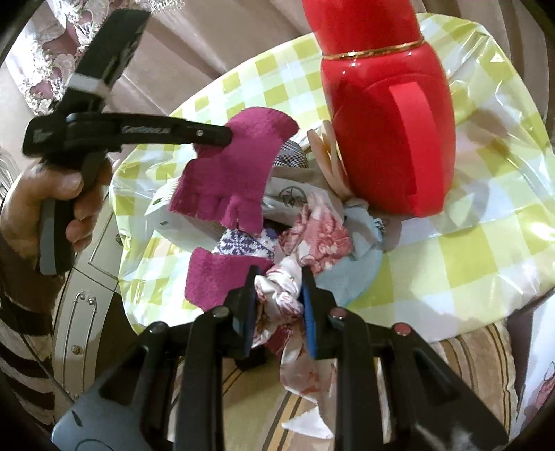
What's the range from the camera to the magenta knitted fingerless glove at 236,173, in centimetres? Close to 18.6 centimeters.
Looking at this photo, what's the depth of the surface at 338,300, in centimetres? About 17.4 centimeters from the camera.
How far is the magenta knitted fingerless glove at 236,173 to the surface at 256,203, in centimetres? 3.3 centimeters or so.
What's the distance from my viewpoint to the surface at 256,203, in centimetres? It's 19.4 centimeters away.
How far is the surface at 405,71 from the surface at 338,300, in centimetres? About 18.9 centimeters, straight-line.
